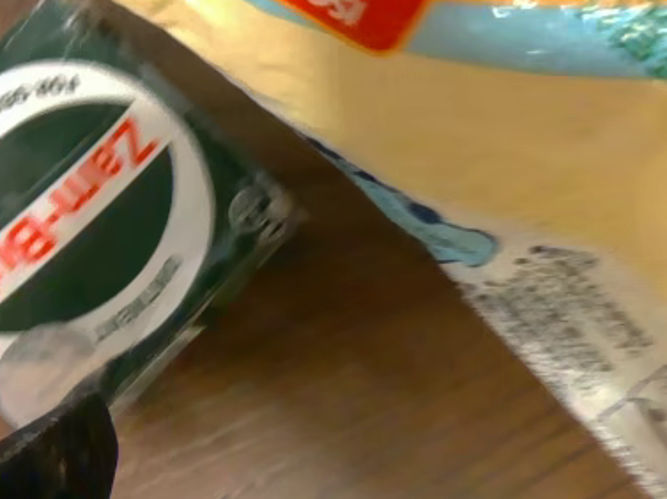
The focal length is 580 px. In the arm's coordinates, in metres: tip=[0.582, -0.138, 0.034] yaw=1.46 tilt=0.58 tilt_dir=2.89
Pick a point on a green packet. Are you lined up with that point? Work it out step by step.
Green packet: at (53, 213)
Where the gripper would land: (378, 398)
Gap right in the image ≈ -0.062 m
Gap up in the image ≈ 0.037 m
Image right, in the arm's axes = (cos(yaw), sin(yaw)) = (cos(1.46), sin(1.46)) = (0.111, 0.994)
Image up, in the arm's axes = (-sin(yaw), cos(yaw)) = (-0.994, 0.111)
Move = gap right · image right + gap up · image up = -0.062 · (0.111, 0.994) + 0.037 · (-0.994, 0.111) = (-0.044, -0.058) m
Goal = tip + move = (0.582, -0.138) + (-0.044, -0.058) = (0.538, -0.196) m
Length of the move = √((-0.044)² + (-0.058)²) = 0.073 m
Lined up (within 0.02 m)? 0.073 ≥ 0.02, so no
